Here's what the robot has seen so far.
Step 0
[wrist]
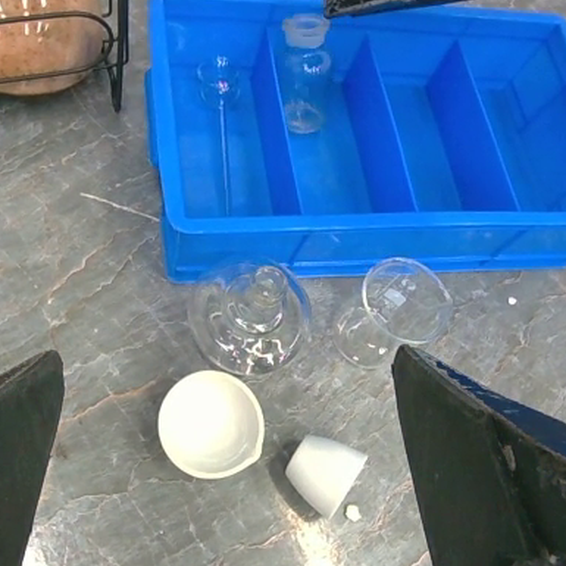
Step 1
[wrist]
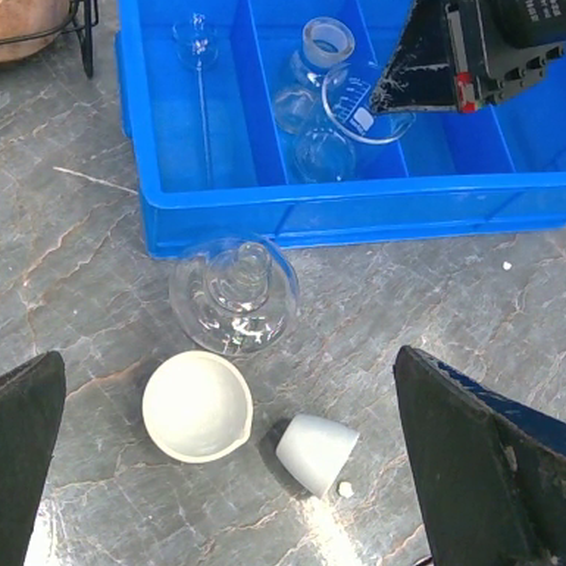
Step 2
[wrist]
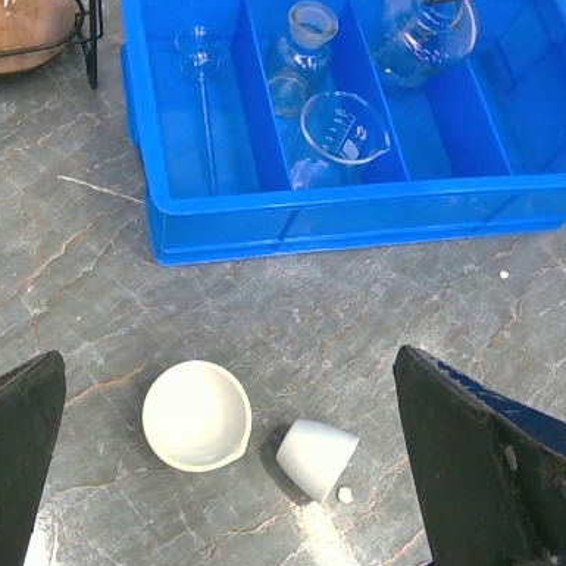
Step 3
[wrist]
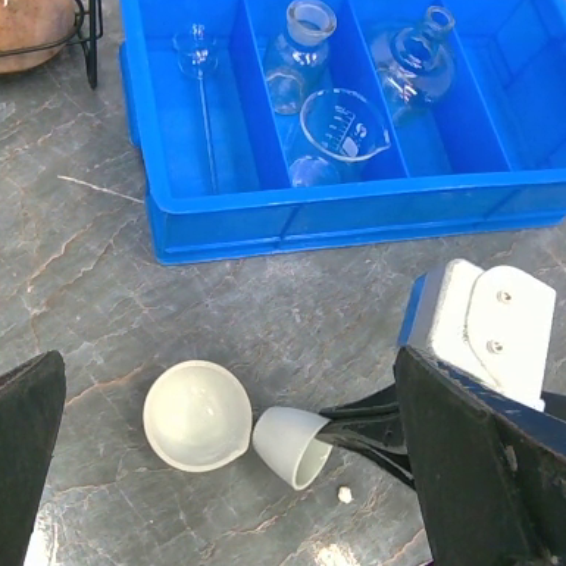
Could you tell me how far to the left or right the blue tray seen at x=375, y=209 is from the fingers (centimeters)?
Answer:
9.2 to the right
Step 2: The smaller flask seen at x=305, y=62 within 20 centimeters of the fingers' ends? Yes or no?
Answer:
No.
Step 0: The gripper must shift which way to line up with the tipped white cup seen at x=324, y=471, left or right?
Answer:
right
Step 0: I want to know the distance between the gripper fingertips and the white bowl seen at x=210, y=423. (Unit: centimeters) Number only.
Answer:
21.7
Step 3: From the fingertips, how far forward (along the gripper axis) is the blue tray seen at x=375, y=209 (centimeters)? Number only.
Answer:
19.5
